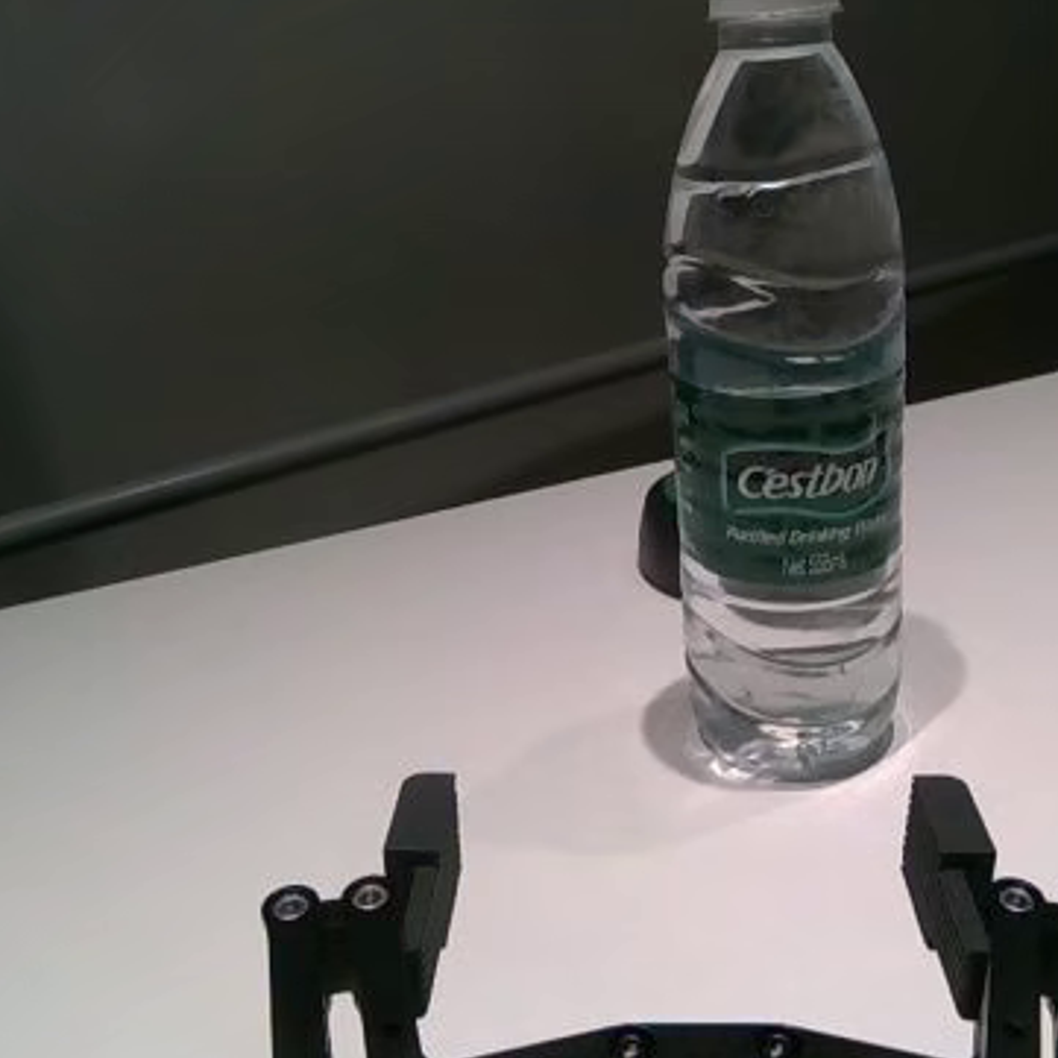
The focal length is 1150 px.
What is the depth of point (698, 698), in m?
0.327
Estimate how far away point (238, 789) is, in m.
0.336
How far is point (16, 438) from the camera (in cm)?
76.8
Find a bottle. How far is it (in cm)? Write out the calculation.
Location: (786, 279)
Edge pixels: (671, 359), (902, 349)
Size in pixels = sqrt((902 - 671)**2 + (359 - 349)**2) = 231 px
Physical size ~ 5.6 cm
Depth = focal length * physical size / size in pixels = 1150 * 5.6 / 231 = 27.9 cm
